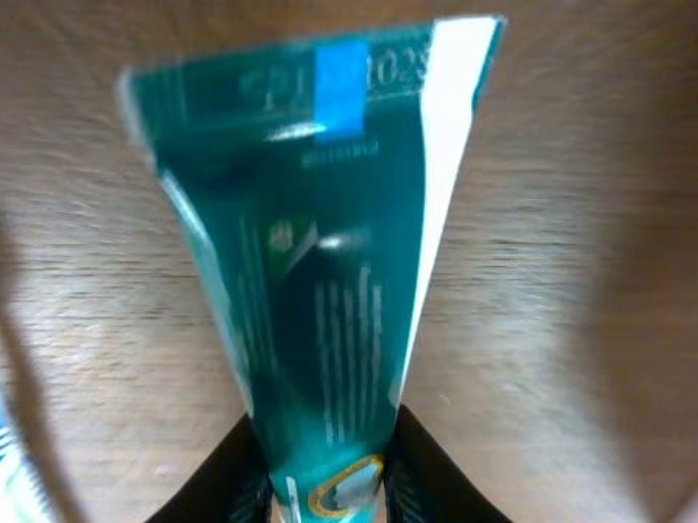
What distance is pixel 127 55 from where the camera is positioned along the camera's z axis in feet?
0.245

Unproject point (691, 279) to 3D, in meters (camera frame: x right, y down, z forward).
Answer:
(0.072, 0.004, 0.100)

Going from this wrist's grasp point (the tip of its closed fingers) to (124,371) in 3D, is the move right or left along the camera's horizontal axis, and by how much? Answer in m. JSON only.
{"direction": "left", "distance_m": 0.051}

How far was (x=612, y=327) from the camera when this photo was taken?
0.107m

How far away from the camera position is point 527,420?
12.4 cm

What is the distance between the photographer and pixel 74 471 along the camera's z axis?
0.135 m

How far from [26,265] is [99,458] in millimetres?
66

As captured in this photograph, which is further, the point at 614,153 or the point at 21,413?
the point at 21,413

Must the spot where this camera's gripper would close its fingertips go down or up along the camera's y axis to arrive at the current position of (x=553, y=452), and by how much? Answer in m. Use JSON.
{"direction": "down", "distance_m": 0.019}

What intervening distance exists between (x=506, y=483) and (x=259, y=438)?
94mm

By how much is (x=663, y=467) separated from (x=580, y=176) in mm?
99

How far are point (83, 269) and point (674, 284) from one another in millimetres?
124

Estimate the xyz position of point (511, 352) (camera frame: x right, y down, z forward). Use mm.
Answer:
(38, 21, 111)

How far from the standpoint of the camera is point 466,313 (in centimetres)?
10.4

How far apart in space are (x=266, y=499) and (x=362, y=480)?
1.8 centimetres

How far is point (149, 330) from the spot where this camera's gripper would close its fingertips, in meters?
0.047

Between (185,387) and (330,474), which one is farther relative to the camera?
(185,387)

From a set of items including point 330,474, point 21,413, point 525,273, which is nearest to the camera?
point 330,474

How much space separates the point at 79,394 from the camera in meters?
0.117

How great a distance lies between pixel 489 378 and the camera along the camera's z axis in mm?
115

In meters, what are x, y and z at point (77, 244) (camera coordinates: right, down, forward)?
(-0.055, -0.003, 0.093)

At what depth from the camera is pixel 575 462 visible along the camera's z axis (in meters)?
0.134

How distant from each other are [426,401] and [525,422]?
0.091ft

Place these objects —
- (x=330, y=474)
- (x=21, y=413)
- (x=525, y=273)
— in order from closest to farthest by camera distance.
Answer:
(x=330, y=474) → (x=525, y=273) → (x=21, y=413)

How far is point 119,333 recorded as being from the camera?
10.6cm

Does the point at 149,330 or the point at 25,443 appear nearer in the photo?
the point at 149,330

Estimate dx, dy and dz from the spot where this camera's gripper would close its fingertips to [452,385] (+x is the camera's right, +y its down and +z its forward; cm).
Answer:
(2.9, -0.3, 2.1)
